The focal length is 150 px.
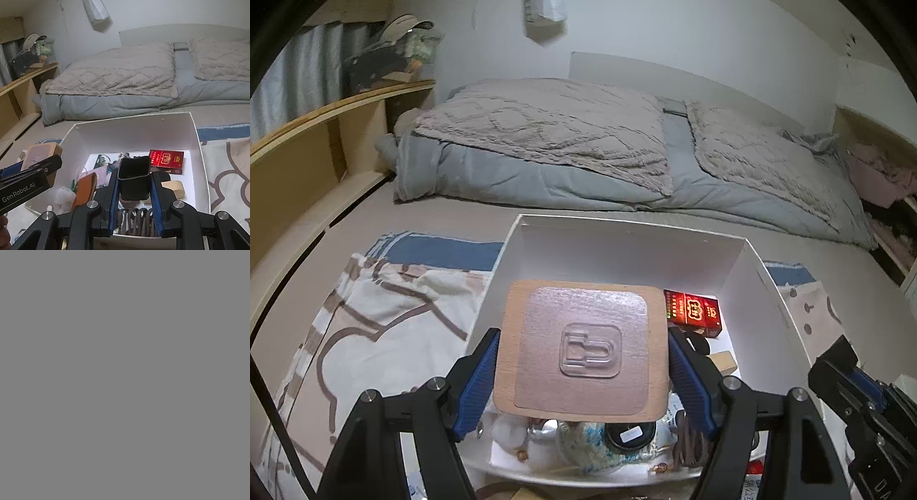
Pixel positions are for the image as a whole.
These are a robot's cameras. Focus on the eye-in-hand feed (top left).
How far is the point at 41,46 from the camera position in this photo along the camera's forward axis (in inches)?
34.18

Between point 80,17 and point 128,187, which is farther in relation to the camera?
point 80,17

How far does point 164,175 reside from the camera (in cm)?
30.4

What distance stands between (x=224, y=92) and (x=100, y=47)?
88.2cm

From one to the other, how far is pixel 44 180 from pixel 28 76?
0.972m

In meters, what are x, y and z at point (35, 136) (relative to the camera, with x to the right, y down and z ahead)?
(-0.474, 0.054, 0.689)

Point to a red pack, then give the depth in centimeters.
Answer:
(166, 159), 33.7 centimeters

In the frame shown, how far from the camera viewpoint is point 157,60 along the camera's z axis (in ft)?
2.321

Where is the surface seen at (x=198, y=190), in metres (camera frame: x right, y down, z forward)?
(0.135, 0.119, 0.232)

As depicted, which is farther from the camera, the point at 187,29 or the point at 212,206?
the point at 187,29

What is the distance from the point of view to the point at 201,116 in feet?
1.780

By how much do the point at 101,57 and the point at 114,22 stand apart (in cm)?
31.4

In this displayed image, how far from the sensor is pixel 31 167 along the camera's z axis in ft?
0.421

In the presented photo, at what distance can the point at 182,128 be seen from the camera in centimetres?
33.8

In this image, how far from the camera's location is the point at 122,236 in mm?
137

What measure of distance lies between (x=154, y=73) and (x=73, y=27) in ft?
2.609

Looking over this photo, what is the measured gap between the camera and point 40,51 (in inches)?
34.26

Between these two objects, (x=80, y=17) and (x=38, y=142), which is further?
(x=80, y=17)

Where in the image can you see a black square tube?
(133, 177)
